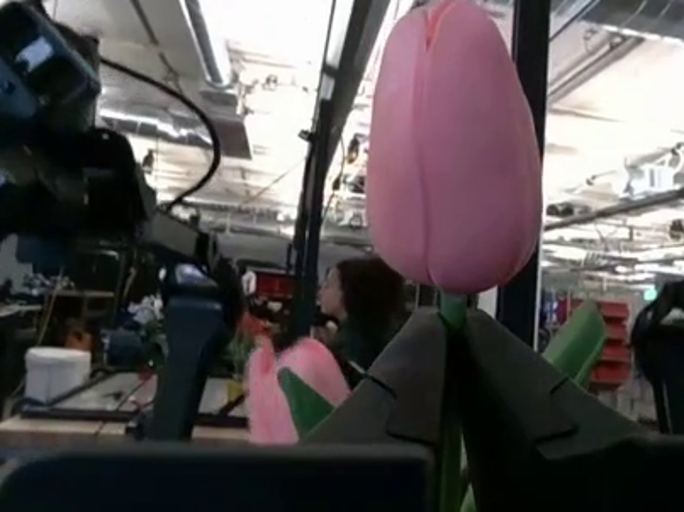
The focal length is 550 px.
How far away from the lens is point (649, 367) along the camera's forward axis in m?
0.656

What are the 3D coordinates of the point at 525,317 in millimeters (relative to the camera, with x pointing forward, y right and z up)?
(576, 198, -67)

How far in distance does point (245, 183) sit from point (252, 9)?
7.693 feet

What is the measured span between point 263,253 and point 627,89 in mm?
3559

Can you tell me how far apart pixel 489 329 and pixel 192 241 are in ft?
1.641

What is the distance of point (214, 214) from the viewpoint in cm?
564.8

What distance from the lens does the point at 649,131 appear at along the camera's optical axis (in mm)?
4322

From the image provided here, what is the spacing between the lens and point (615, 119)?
13.982 ft

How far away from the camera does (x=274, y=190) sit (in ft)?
18.232

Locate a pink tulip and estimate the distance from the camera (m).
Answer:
(448,146), 0.087 m

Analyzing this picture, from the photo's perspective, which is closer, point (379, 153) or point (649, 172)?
point (379, 153)

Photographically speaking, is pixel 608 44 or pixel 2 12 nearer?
pixel 2 12

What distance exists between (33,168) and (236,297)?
33.6cm

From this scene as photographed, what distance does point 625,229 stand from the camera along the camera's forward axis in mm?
5266

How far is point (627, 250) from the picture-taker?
5282 mm

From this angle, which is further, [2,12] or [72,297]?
[72,297]

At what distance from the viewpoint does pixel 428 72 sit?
0.088 metres

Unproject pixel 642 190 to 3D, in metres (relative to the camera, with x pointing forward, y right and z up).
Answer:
(4.943, 2.866, 0.623)
